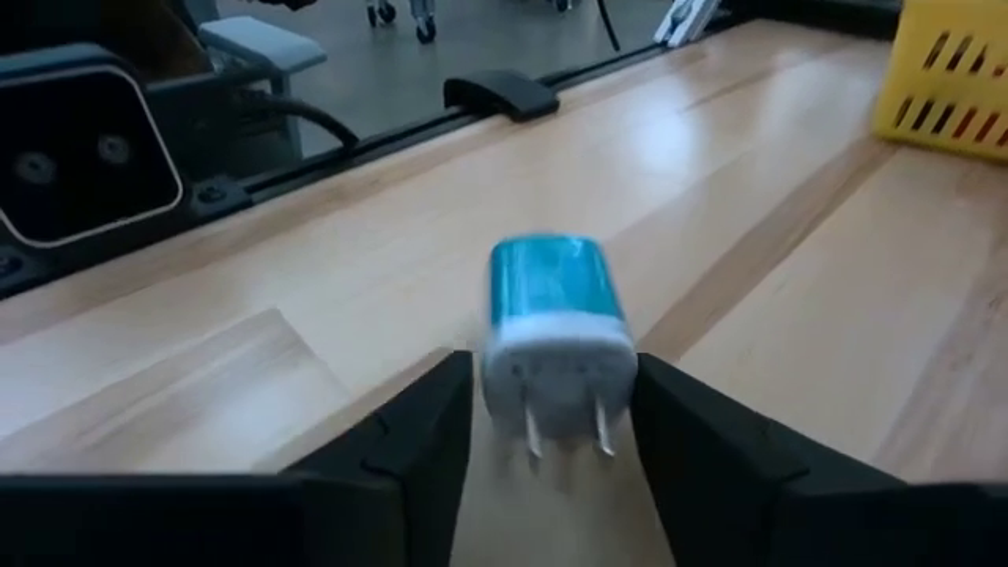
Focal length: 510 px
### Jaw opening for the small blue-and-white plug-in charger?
Approximately 1.1 inches

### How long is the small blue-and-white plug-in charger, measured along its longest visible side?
Approximately 1.7 inches

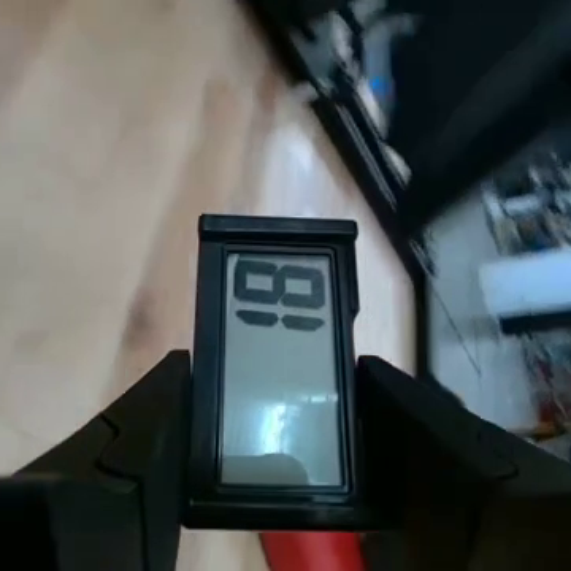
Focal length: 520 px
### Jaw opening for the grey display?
Approximately 0.8 inches

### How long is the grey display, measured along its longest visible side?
Approximately 1.7 inches

